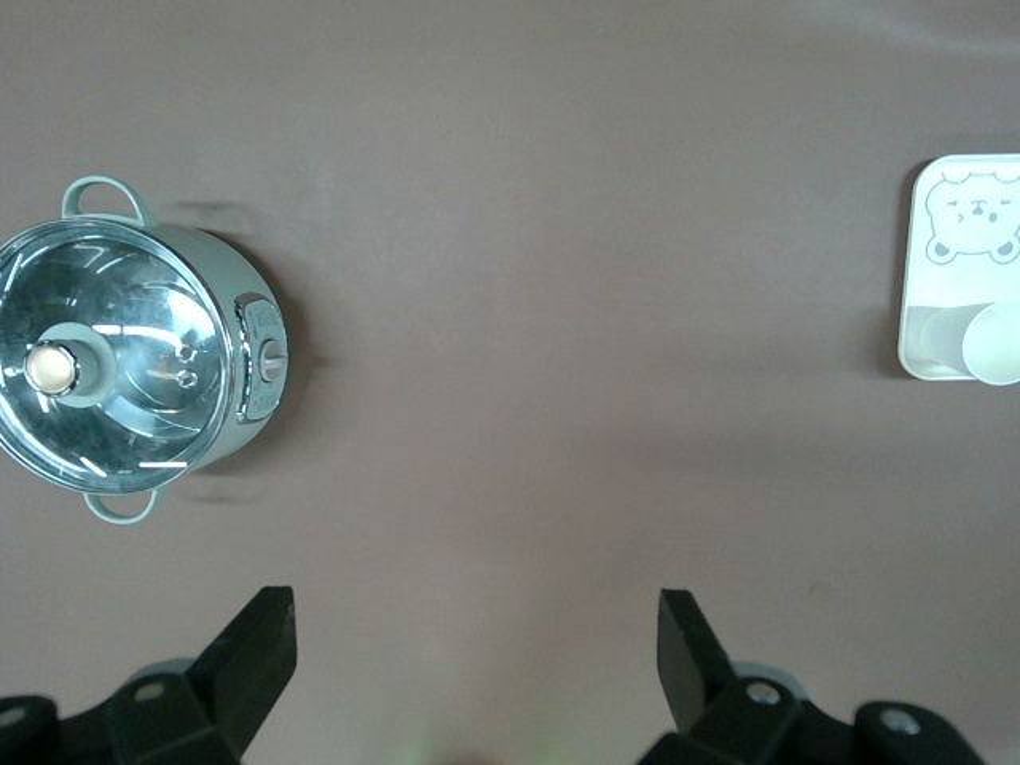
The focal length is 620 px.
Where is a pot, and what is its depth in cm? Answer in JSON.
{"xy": [144, 335], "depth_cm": 58.9}
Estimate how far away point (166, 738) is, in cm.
9.5
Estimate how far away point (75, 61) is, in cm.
61.9
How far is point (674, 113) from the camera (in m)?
0.608
